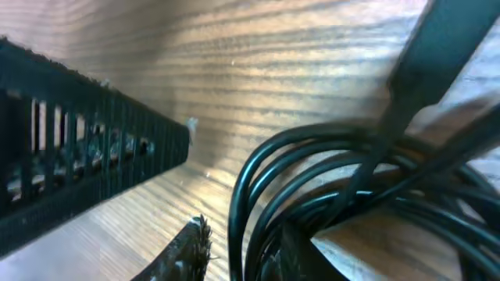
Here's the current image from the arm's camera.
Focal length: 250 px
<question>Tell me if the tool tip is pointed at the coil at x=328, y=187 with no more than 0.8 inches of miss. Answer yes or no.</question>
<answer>no</answer>
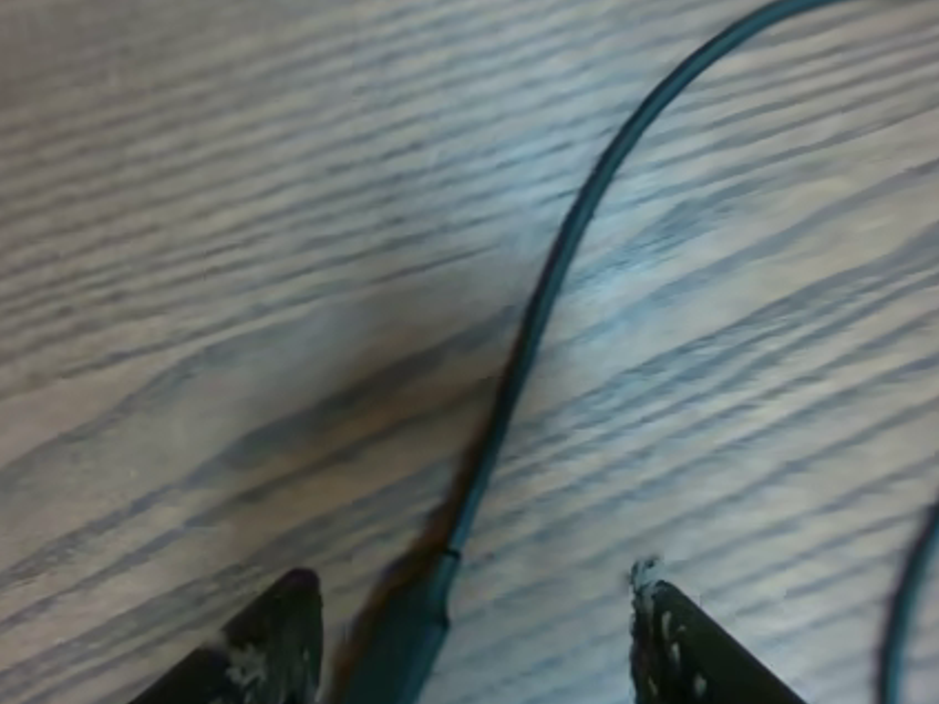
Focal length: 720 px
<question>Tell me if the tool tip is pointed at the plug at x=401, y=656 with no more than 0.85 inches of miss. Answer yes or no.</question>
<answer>no</answer>
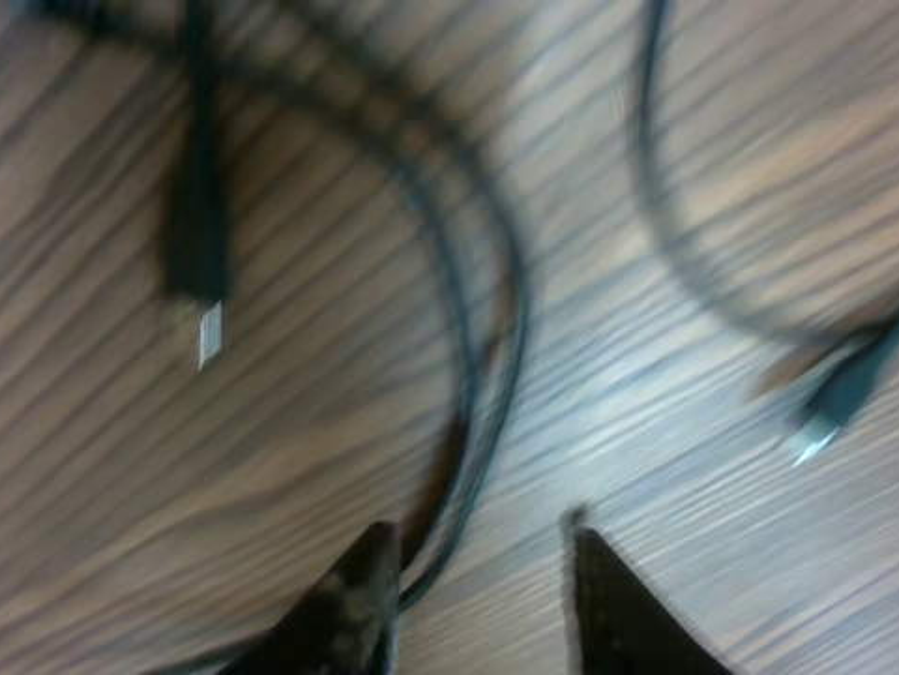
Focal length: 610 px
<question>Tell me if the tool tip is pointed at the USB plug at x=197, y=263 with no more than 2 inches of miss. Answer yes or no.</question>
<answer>no</answer>
